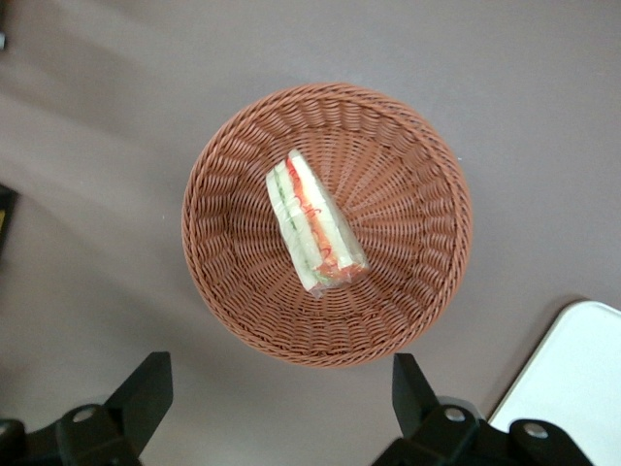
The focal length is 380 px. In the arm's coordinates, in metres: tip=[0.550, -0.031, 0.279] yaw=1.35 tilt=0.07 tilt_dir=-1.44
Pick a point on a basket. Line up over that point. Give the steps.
Basket: at (391, 174)
Where the gripper would land: (310, 266)
Gap right in the image ≈ 0.080 m
Gap up in the image ≈ 0.072 m
Image right, in the arm's axes = (cos(yaw), sin(yaw)) = (cos(1.35), sin(1.35)) = (0.219, 0.976)
Image up, in the arm's axes = (-sin(yaw), cos(yaw)) = (-0.976, 0.219)
Move = gap right × image right + gap up × image up = 0.080 × (0.219, 0.976) + 0.072 × (-0.976, 0.219) = (-0.053, 0.094) m
Goal = tip + move = (0.550, -0.031) + (-0.053, 0.094) = (0.497, 0.063) m
Distance to move = √((-0.053)² + 0.094²) = 0.108 m
Lined up to begin with (within 0.02 m)? 0.108 ≥ 0.02, so no
